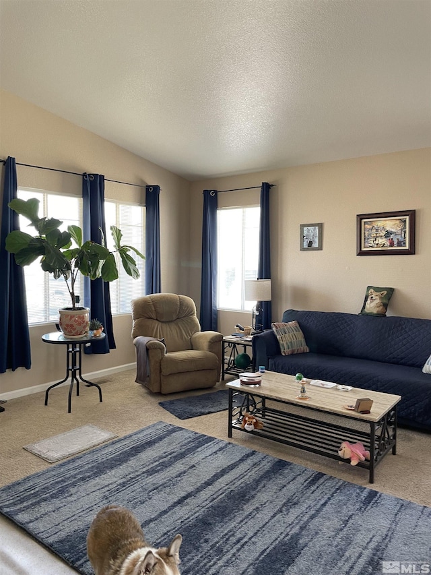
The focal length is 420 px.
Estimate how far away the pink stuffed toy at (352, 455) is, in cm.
291.8
